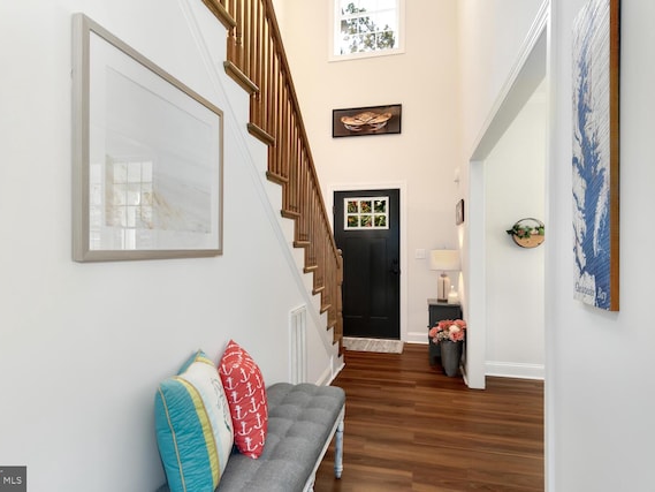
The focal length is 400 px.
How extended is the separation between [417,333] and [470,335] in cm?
162

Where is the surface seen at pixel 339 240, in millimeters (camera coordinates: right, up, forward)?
(152, 77, 5472)

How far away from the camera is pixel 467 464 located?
2.35 m

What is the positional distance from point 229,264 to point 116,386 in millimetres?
790

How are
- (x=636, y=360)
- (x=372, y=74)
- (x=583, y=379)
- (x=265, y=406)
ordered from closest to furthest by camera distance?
(x=636, y=360)
(x=583, y=379)
(x=265, y=406)
(x=372, y=74)

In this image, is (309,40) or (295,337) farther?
(309,40)

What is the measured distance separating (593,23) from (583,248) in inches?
23.2

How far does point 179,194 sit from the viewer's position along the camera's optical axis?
4.77ft

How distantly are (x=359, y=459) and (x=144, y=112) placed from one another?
7.09 ft

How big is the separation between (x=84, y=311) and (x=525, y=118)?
397 cm

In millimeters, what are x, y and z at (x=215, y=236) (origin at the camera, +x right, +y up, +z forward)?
(-481, 39, 1714)

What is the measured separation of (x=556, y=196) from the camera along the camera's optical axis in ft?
4.72

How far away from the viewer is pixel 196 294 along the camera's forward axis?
5.25 ft

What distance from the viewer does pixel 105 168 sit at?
112cm

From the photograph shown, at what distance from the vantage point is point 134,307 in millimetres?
1248

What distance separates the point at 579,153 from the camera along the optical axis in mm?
1168

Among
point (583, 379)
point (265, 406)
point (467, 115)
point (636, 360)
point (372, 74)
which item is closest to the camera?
point (636, 360)

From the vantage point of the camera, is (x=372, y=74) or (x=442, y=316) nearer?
(x=442, y=316)

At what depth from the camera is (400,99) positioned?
5262 mm

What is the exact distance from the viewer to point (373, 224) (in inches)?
212

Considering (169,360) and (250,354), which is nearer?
(169,360)

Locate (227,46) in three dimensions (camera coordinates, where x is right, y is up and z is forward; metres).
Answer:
(-0.48, 0.95, 1.90)

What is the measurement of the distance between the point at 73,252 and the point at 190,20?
1.10 metres
